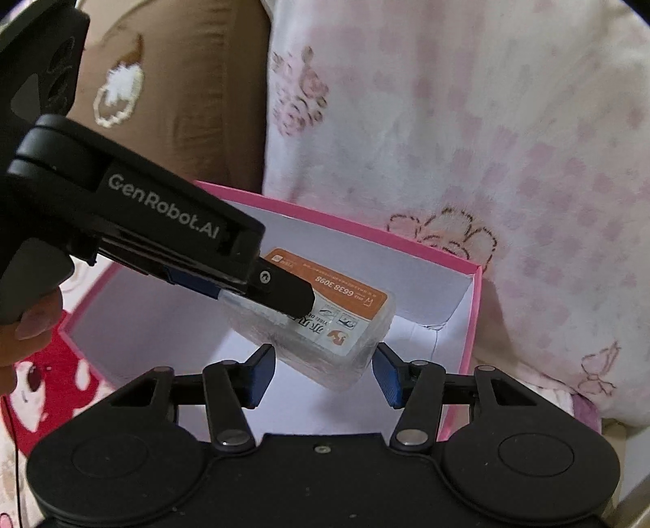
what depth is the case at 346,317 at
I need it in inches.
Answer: 5.4 in.
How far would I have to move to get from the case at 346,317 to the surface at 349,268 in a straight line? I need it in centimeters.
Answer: 14.5 cm.
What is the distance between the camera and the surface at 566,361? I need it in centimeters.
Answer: 21.0 cm.
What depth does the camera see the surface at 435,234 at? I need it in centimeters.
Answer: 22.6 cm.
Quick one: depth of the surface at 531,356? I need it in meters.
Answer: 0.235 m.
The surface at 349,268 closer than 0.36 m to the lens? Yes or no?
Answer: Yes.
